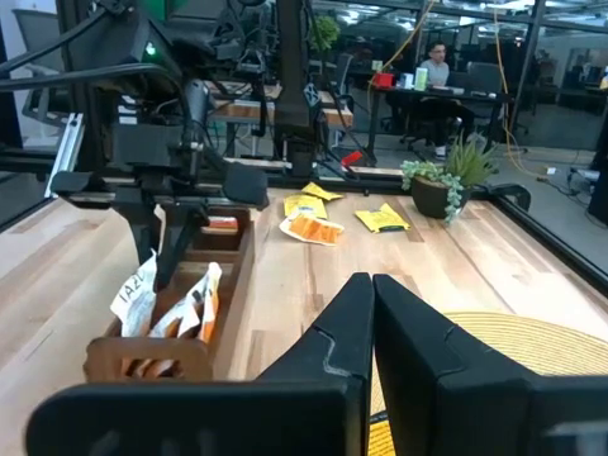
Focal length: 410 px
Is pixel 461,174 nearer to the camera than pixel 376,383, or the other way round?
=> pixel 376,383
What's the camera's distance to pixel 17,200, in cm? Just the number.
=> 64.8
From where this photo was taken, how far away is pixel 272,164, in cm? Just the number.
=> 79.1
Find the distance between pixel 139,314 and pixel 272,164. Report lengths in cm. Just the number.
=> 54.8
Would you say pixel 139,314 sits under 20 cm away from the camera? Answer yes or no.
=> No
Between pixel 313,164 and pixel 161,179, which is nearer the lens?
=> pixel 161,179
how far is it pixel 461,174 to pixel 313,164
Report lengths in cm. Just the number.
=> 27.2
